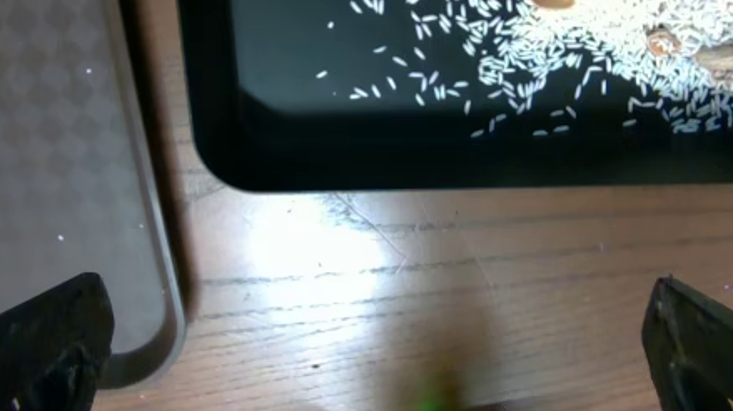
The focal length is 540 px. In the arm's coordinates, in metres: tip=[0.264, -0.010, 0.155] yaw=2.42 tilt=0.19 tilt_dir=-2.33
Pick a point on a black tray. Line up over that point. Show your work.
Black tray: at (288, 137)
Going straight down, the gripper lands at: (369, 115)
Offset right in the image ≈ -0.039 m
Offset up in the image ≈ -0.012 m
Image right, in the arm's axes = (cos(yaw), sin(yaw)) = (cos(2.42), sin(2.42)) = (-0.751, 0.661)
Image up, in the arm's axes = (-sin(yaw), cos(yaw)) = (-0.661, -0.751)
Move = offset right * image right + offset up * image up = -0.039 * (-0.751, 0.661) + (-0.012) * (-0.661, -0.751) = (0.037, -0.017) m
New position = tip + move = (0.264, -0.010) + (0.037, -0.017) = (0.301, -0.027) m
Length of the move = sqrt(0.037^2 + (-0.017)^2) = 0.041 m
Lined up already (within 0.02 m)? 0.041 >= 0.02, so no
